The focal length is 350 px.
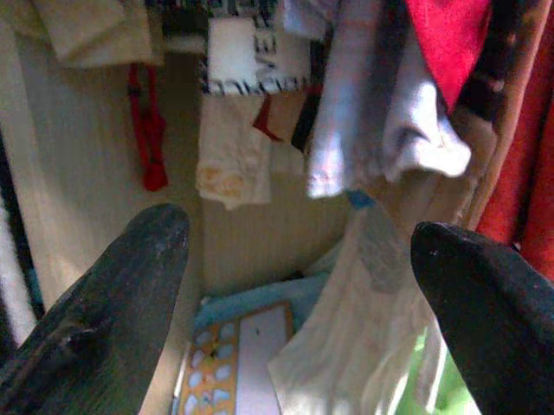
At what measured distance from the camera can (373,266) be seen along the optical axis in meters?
0.46

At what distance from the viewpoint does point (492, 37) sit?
0.15m

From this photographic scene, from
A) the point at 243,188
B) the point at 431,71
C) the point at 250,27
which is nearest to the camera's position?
the point at 431,71

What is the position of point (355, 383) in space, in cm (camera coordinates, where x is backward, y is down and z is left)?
(-46.1, 23.2, -9.9)

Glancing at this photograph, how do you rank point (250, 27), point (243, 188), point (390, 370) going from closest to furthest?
point (250, 27), point (390, 370), point (243, 188)

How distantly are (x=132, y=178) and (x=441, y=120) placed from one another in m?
0.34

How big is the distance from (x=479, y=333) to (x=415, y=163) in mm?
84

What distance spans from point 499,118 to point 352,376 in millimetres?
411

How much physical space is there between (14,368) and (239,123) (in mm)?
394

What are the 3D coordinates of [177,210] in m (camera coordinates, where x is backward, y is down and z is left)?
(-0.089, 0.001, 0.026)

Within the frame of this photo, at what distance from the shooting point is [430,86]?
13.8cm

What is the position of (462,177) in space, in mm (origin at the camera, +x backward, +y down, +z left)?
(-178, -15, -93)

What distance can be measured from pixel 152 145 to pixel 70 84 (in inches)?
5.42

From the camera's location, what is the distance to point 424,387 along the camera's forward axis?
0.28 metres

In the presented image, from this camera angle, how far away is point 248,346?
640 mm

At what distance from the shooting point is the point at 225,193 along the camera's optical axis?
0.45 meters

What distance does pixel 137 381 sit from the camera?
0.07 meters

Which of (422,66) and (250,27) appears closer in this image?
(422,66)

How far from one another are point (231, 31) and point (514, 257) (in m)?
0.15

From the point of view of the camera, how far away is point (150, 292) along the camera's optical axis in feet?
0.23

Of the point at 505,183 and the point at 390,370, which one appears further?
the point at 390,370

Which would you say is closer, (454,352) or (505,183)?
(454,352)

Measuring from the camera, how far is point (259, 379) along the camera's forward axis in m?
0.58
